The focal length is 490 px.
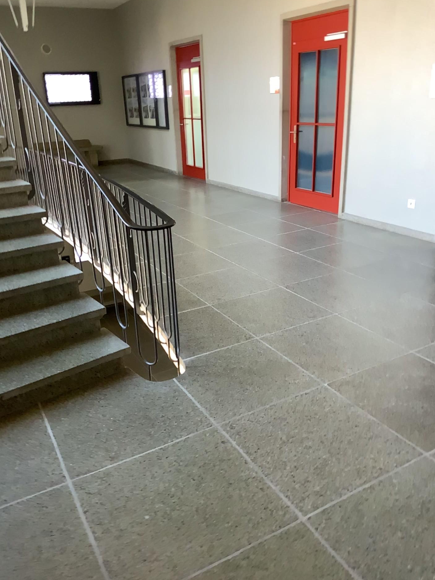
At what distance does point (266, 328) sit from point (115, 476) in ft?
5.27

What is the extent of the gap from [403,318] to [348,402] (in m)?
1.18

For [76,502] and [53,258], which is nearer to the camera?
[76,502]

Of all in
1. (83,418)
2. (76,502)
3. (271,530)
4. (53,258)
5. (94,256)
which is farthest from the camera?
(53,258)

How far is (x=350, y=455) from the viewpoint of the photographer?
2.21 m

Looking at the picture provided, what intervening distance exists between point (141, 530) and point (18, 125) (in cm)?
344

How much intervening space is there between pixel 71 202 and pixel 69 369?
3.72 feet

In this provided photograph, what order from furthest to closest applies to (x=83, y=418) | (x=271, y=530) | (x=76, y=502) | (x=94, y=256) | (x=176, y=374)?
1. (x=94, y=256)
2. (x=176, y=374)
3. (x=83, y=418)
4. (x=76, y=502)
5. (x=271, y=530)

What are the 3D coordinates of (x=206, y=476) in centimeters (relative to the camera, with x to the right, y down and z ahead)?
(-5, 80, 212)

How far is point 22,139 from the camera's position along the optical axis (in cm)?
417

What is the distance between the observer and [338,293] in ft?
13.0

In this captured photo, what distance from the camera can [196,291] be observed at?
4.11 metres

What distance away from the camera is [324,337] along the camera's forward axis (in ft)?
10.7

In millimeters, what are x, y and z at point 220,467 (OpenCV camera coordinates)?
(12, 775, 2167)

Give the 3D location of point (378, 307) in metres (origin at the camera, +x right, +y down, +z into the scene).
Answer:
(1.20, 0.13, 3.69)

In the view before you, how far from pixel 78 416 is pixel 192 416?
1.93ft

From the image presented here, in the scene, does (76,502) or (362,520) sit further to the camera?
(76,502)

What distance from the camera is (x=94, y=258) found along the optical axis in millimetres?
3092

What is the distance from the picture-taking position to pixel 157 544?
5.91 ft

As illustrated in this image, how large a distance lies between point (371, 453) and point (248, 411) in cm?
63

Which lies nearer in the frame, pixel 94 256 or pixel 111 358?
pixel 111 358

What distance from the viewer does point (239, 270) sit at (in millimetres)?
4545

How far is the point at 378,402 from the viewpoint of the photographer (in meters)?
2.57
